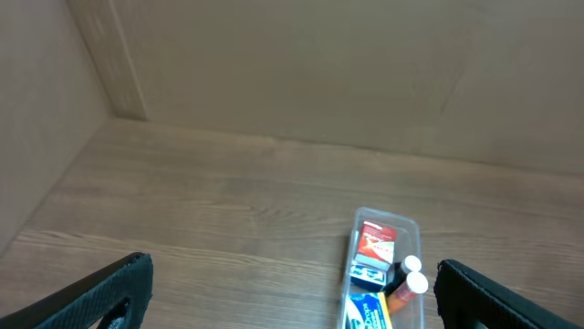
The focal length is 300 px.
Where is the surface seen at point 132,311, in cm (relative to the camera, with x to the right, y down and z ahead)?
(-4.7, 4.2, 8.5)

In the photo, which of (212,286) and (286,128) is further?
(286,128)

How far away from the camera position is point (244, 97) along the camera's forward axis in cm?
78.7

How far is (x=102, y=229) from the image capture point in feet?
2.092

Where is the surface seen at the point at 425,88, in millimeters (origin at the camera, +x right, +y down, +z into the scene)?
(327, -191, 730)

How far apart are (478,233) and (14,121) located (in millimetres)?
1047

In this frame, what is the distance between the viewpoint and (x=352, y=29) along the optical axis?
2.098 ft

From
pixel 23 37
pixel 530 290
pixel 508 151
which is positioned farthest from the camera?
pixel 508 151

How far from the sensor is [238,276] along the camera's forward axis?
602 mm

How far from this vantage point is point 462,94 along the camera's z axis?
0.735 meters

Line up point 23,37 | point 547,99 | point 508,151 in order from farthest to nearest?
point 508,151
point 547,99
point 23,37

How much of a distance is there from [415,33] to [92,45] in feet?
2.467

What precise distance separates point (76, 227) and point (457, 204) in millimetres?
922

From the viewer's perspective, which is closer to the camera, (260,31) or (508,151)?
(260,31)

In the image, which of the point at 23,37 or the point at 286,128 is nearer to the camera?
the point at 23,37

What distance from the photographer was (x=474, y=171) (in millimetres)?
873

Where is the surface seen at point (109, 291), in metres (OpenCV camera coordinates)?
(-0.046, 0.032, 0.074)

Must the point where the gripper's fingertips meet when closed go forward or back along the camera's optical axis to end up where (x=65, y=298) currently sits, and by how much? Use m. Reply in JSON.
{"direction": "back", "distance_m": 0.032}

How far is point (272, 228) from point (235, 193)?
0.435 feet

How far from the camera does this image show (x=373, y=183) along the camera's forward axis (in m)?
0.805

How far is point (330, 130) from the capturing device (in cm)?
84.9

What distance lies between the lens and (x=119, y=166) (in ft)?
2.470

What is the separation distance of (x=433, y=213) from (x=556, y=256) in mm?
295

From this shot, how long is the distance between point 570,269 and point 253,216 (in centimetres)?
75.6

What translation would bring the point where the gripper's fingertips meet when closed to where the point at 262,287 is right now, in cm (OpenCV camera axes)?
(-6.1, 21.1, 49.8)

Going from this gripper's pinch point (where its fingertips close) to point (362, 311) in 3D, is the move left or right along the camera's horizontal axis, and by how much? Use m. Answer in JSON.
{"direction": "right", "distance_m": 0.130}

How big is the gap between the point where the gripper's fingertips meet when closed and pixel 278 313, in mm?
533
